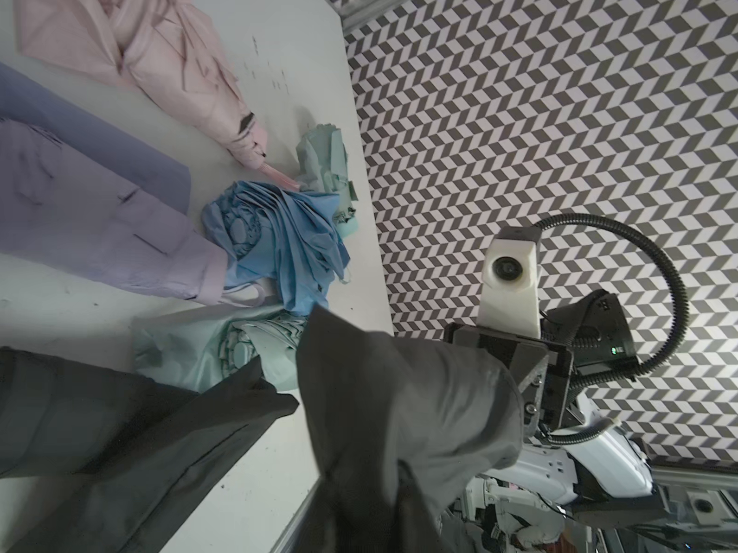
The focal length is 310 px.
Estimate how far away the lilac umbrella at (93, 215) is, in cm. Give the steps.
Actual size ≈ 6.7 cm
Endpoints: (75, 275), (108, 169)
Apparent size = √((108 - 75)² + (275 - 169)²) = 111 px
Depth = focal length · actual size / apparent size = 310 · 6.7 / 111 = 18.7 cm
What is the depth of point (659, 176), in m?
0.560
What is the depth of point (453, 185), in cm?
70.7
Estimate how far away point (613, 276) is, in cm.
62.4
